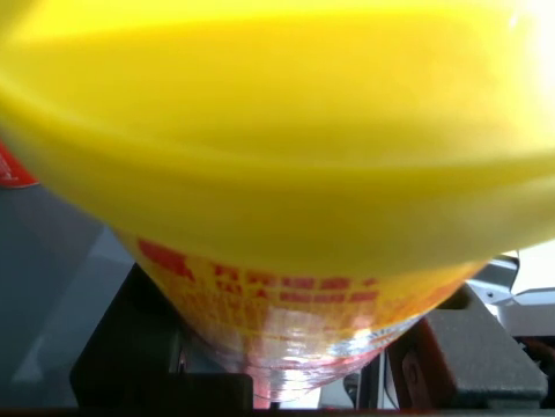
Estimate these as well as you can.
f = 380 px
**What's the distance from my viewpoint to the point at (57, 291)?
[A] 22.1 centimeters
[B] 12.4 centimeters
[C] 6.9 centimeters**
[A] 22.1 centimeters

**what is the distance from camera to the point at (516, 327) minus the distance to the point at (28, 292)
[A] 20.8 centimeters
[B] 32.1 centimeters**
[A] 20.8 centimeters

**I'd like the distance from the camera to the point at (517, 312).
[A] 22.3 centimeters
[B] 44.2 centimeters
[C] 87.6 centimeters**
[B] 44.2 centimeters

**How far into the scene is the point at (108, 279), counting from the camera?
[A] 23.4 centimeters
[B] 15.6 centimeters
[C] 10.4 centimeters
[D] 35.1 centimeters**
[A] 23.4 centimeters

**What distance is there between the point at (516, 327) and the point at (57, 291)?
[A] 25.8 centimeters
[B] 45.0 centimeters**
[B] 45.0 centimeters

